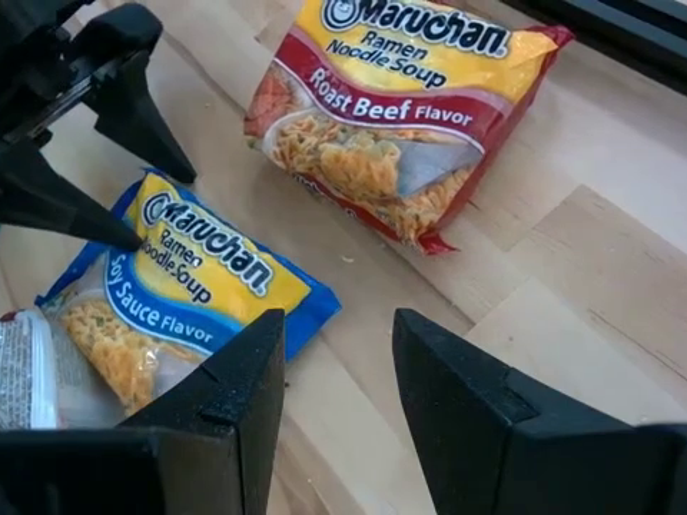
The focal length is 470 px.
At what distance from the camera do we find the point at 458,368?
7.7 centimetres

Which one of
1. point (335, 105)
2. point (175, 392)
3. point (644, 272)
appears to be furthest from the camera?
point (335, 105)

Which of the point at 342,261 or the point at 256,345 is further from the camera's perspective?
the point at 342,261

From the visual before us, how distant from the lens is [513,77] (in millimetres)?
194

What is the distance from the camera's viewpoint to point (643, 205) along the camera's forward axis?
0.20 meters

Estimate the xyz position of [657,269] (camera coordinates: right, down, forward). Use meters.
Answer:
(0.120, 0.005, 0.186)

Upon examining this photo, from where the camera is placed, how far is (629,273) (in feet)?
0.62

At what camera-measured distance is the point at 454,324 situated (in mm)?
206

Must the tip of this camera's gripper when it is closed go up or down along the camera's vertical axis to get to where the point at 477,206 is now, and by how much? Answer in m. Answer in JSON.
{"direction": "up", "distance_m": 0.042}

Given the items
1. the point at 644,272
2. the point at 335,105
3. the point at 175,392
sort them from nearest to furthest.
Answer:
the point at 175,392
the point at 644,272
the point at 335,105

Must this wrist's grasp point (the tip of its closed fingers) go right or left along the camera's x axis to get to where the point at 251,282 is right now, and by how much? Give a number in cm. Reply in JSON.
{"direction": "left", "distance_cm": 4.6}

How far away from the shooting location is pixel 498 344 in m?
0.20

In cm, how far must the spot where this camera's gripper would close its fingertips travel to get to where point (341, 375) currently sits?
11.3

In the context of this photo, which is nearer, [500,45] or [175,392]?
[175,392]

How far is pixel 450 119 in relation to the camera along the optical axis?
0.20 meters

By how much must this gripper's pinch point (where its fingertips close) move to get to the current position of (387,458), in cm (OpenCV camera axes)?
(1.6, 6.7, 8.9)

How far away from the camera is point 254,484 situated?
67mm

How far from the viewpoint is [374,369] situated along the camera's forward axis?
0.695 ft

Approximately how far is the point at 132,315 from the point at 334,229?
10.8cm

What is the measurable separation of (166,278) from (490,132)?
16.2 cm

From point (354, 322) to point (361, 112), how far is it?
9.7 cm

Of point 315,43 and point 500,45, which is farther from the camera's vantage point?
point 315,43

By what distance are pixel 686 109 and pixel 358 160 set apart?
135 millimetres

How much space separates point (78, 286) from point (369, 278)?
0.16m

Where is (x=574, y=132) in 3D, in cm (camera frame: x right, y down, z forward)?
(10.2, -5.5, 21.3)

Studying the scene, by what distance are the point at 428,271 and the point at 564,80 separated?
0.11m

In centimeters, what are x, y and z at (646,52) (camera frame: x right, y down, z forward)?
(12.6, -8.6, 20.4)
